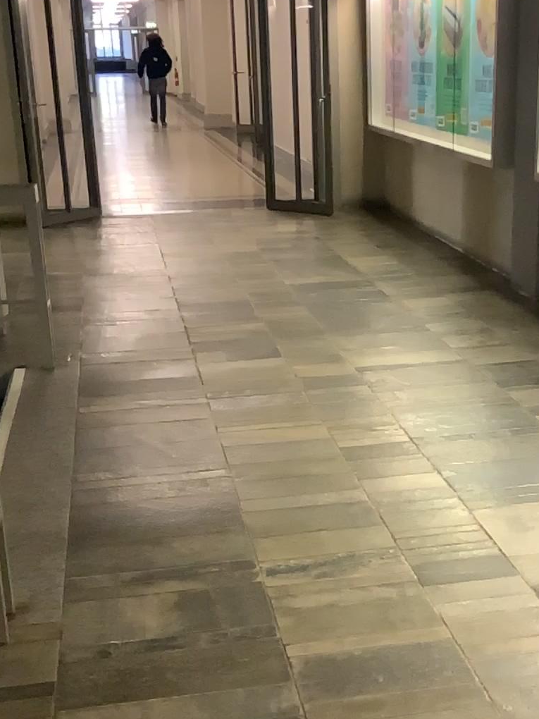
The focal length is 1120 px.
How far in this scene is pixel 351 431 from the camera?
4577 mm

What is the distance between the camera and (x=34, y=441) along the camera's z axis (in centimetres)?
464

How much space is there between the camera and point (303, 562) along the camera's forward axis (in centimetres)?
344

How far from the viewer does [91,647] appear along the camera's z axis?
299 centimetres

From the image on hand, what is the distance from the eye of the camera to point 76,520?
3.83m

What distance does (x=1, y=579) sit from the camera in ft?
11.0

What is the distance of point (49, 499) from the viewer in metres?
4.02

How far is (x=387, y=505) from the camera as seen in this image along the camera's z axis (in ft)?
12.6
